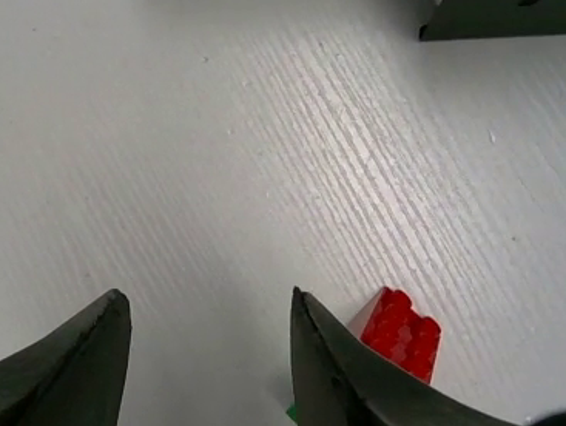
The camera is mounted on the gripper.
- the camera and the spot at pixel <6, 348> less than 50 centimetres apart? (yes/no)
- yes
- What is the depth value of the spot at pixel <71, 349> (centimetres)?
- 10.0 centimetres
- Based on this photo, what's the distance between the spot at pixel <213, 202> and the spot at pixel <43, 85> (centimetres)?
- 9.7 centimetres
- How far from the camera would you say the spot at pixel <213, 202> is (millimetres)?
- 269 millimetres
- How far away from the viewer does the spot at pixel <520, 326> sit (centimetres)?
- 26.2 centimetres
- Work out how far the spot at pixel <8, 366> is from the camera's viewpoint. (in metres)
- 0.092 metres
